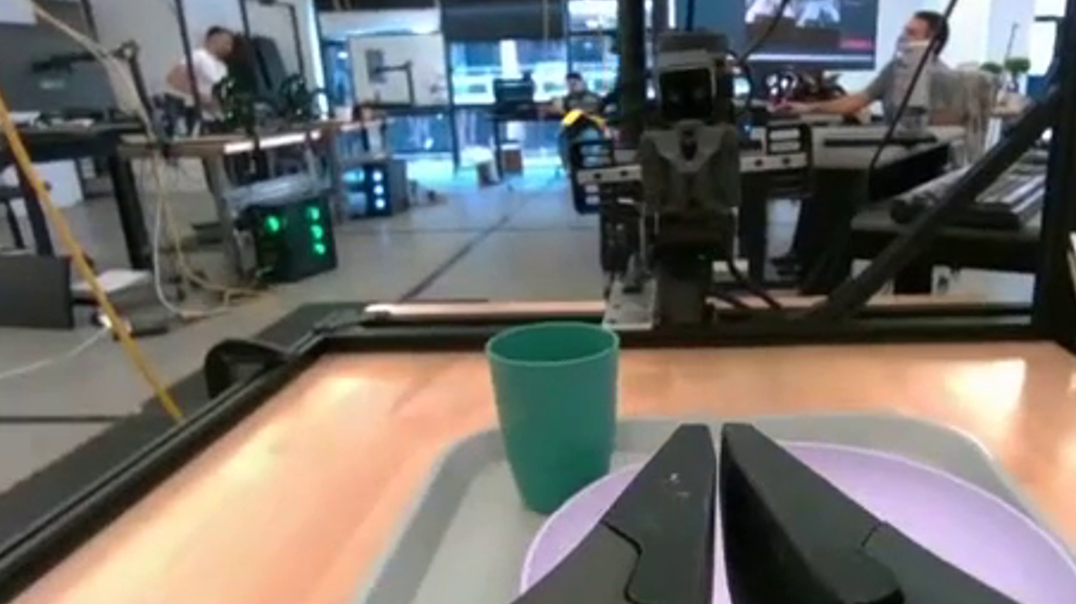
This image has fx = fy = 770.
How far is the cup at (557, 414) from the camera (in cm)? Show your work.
Actual size ≈ 7.1 cm
Edges: (500, 424), (618, 405)
Size in pixels = √((618 − 500)² + (424 − 405)²) = 120 px
Distance from the camera = focal length × actual size ÷ size in pixels = 770 × 7.1 ÷ 120 = 45.6 cm
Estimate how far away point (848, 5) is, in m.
1.536
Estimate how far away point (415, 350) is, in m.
0.791
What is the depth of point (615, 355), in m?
0.461
